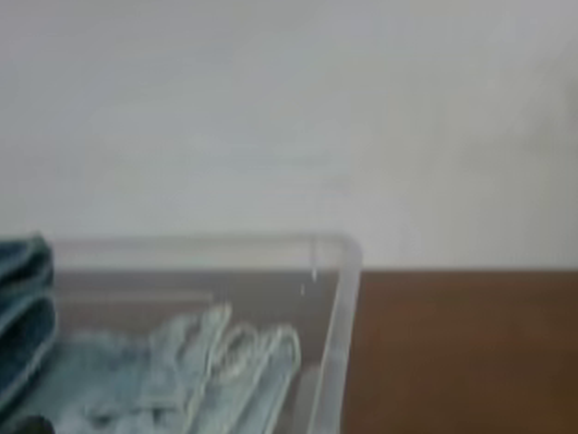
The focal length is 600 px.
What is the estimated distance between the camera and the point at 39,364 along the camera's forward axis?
0.305m

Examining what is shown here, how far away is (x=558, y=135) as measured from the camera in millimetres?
566

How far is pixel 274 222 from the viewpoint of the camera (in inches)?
25.90

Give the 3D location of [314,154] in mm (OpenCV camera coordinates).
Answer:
(28, -65, 623)

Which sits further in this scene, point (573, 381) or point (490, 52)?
point (490, 52)

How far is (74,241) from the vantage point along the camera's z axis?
71.4cm

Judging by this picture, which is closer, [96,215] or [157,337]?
[157,337]

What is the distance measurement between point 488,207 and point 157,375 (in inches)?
16.35

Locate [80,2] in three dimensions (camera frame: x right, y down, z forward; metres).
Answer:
(-0.205, -0.212, 0.618)

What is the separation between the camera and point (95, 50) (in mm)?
631

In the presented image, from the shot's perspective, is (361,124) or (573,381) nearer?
(573,381)

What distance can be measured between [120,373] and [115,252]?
0.403m

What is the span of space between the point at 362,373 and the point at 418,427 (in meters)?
0.077

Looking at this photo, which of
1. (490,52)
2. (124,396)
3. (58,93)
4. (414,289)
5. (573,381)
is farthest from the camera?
(58,93)

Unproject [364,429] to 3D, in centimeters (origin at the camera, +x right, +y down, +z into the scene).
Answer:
(5.3, 14.7, 41.0)

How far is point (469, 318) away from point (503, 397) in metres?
0.117

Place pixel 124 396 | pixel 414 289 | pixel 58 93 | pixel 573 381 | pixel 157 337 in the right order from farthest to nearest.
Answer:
pixel 58 93 → pixel 414 289 → pixel 573 381 → pixel 157 337 → pixel 124 396

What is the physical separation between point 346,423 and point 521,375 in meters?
0.145

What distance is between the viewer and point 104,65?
2.083 ft

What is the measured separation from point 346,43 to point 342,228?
0.191 metres

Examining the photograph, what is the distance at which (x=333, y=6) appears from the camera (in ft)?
1.866

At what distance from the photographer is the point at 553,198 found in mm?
589

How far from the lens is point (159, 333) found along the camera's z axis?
34.9cm
